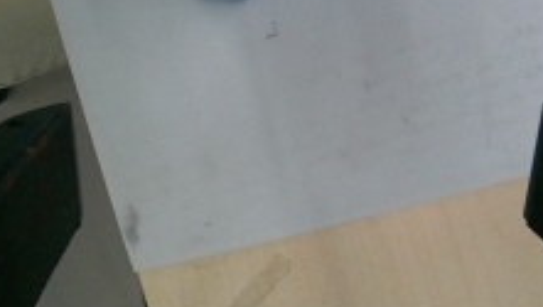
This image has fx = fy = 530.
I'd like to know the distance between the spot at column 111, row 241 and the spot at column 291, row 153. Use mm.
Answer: 819 mm
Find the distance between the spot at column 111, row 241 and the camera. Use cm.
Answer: 101.4 cm
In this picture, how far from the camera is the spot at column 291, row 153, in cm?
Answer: 27.4 cm
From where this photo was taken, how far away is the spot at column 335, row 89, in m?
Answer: 0.268 m
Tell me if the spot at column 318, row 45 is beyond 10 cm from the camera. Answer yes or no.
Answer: yes
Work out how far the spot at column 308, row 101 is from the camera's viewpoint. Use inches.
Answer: 10.6 in
